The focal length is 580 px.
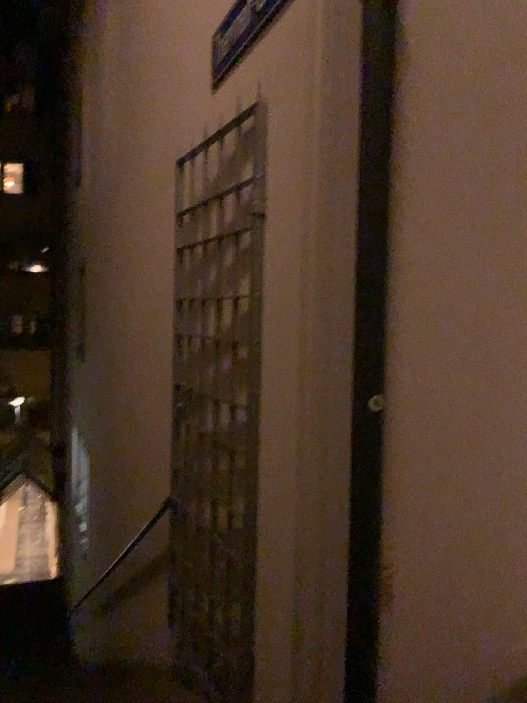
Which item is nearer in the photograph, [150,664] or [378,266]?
[378,266]

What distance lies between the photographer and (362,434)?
167 cm

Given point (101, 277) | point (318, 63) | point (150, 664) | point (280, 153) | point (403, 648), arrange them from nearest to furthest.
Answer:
point (318, 63), point (280, 153), point (403, 648), point (150, 664), point (101, 277)

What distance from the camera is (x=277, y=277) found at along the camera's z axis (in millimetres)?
1638

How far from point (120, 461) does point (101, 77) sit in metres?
3.18

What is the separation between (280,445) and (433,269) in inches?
30.4

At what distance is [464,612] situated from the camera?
6.83 feet

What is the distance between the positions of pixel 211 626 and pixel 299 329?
1280 millimetres

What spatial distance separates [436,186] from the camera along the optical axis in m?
1.87

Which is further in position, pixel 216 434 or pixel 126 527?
pixel 126 527

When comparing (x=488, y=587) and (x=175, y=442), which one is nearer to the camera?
(x=488, y=587)

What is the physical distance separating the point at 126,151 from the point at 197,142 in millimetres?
1915

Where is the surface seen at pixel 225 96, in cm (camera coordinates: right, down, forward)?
(-14, -90, 212)

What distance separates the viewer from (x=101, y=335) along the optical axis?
439 cm

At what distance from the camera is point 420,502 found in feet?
6.22

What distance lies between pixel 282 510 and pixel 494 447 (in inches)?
38.8

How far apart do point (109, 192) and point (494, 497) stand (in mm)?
3461

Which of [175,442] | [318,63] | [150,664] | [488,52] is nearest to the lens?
[318,63]

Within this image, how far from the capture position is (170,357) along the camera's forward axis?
295 cm

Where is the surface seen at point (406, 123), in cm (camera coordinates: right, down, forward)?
(43, -66, 176)

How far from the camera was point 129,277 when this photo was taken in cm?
395

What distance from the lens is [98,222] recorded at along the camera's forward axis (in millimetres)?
4672

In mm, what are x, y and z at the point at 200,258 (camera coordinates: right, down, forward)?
(-253, -349, 2381)
